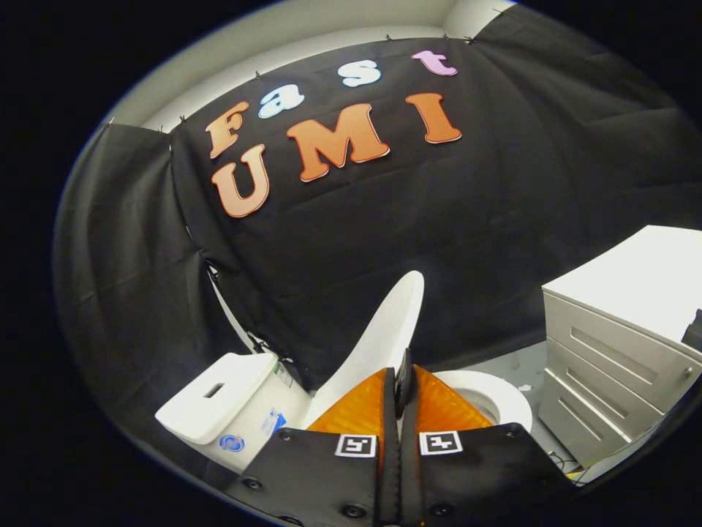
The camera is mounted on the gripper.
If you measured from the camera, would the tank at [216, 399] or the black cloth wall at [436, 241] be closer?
The tank.

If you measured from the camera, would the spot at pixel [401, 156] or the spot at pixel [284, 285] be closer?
The spot at pixel [401, 156].

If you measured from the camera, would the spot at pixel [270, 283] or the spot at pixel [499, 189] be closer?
The spot at pixel [499, 189].

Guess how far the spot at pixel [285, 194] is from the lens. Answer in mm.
~975 mm.

